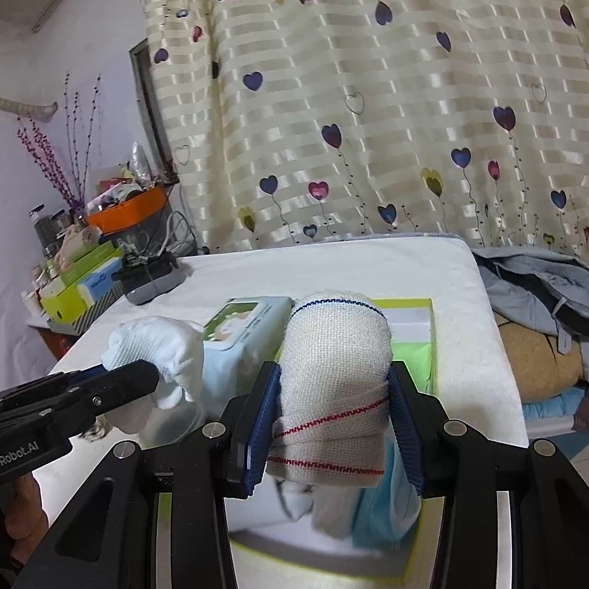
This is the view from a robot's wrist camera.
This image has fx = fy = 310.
Q: Would carrying the white cloth seen at x=336, y=358 to the white bed cover seen at x=476, y=382 move it farther from the camera or closer to the camera?
a) farther
b) closer
A: a
Q: The white cloth seen at x=336, y=358 stays put; if you carried the white bed cover seen at x=476, y=382 there, would you move it right or left across the image?
a) right
b) left
A: b
Q: Is the width of the white cloth seen at x=336, y=358 shorter than 2.1 cm?
a) Yes
b) No
A: b
